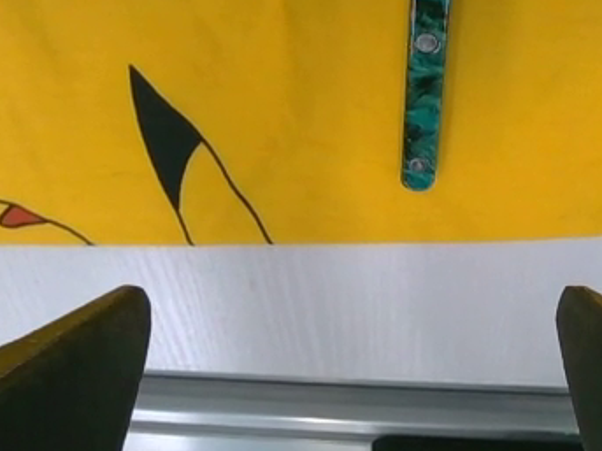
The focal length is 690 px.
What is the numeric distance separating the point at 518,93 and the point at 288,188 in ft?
0.298

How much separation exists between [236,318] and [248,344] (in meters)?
0.017

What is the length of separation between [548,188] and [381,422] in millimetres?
156

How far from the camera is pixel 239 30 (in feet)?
0.733

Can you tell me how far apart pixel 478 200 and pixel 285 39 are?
0.091 m

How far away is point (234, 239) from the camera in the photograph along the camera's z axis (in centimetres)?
28.0

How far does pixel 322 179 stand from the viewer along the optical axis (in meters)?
0.254

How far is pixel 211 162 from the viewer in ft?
0.848

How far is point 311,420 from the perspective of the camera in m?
0.347

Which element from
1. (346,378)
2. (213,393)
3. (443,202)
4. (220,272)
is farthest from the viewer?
(213,393)

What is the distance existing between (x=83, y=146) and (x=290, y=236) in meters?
0.085

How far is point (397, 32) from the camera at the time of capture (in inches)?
8.43

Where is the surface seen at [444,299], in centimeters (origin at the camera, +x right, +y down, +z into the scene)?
(6.0, 3.1, 28.3)

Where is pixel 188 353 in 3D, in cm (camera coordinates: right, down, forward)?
(-5.2, 6.0, 33.2)

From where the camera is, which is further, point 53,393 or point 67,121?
point 67,121

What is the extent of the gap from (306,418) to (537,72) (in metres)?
0.210

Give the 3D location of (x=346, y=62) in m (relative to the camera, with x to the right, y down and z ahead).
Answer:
(0.015, -0.053, 0.223)

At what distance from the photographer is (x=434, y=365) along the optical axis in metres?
0.310

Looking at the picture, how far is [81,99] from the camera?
0.251 m

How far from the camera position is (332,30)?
21.8 cm

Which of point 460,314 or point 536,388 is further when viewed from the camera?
point 536,388

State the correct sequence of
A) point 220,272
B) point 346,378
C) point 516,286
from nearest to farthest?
point 516,286, point 220,272, point 346,378

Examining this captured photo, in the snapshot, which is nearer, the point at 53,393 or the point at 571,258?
the point at 53,393
